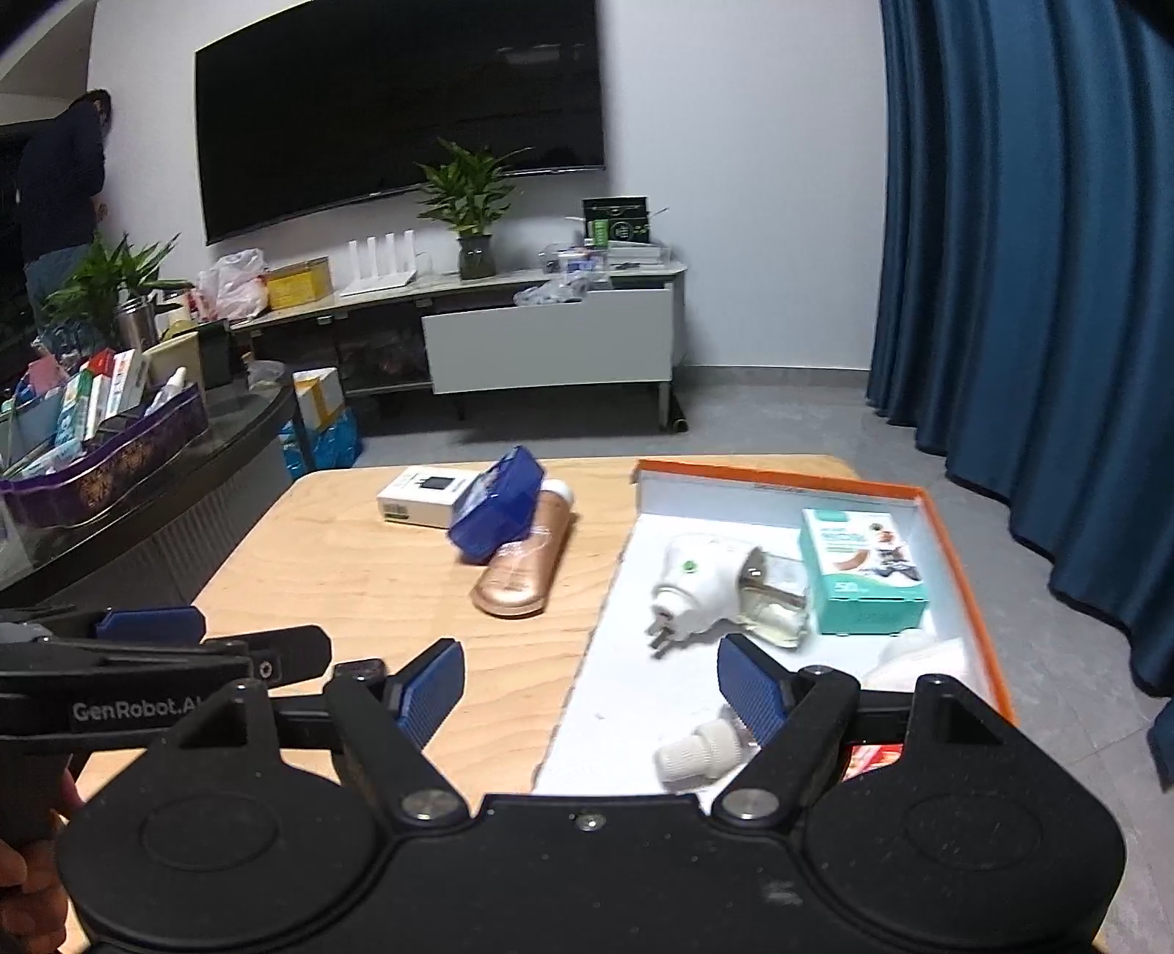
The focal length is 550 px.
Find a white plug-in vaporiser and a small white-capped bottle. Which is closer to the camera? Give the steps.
White plug-in vaporiser: at (698, 580), depth ≈ 30.0 cm
Small white-capped bottle: at (701, 748), depth ≈ 22.5 cm
Comparison: 22.5 < 30.0
Answer: small white-capped bottle
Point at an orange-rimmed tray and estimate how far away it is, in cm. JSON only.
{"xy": [962, 587], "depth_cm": 27.1}
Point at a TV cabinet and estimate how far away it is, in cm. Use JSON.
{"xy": [551, 345], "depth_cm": 126.7}
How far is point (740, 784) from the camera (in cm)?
6.0
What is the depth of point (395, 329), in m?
1.384
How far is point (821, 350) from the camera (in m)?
1.677
